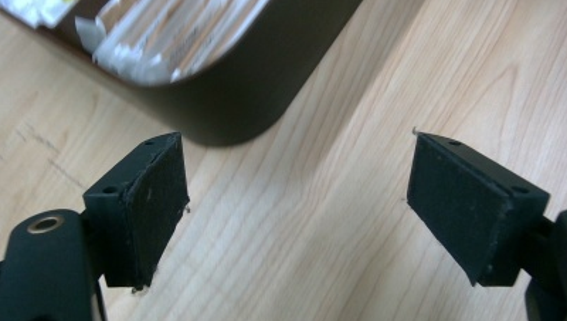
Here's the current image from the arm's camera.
Find the distance between the surface at <41, 222> and the camera. (Unit: centimetres) Roughly is fine. Reply in plain English.
Answer: It's roughly 7 centimeters from the lens.
The surface at <516, 227> — depth (centimetres)? Roughly is fine. Reply in plain English.
Answer: Approximately 7 centimeters.
What is the depth value of the surface at <245, 270> (centimetres)? Roughly is fine. Reply in plain English.
Answer: The camera is 15 centimeters from the surface at <245, 270>.
does the camera sit more than 9 centimeters from the surface at <530, 27>
Answer: yes
how far is the surface at <467, 156> from the surface at <530, 27> in real life
(Unit: centimetres) Roughly is fine. Reply in plain English.
Answer: Somewhere around 13 centimeters.
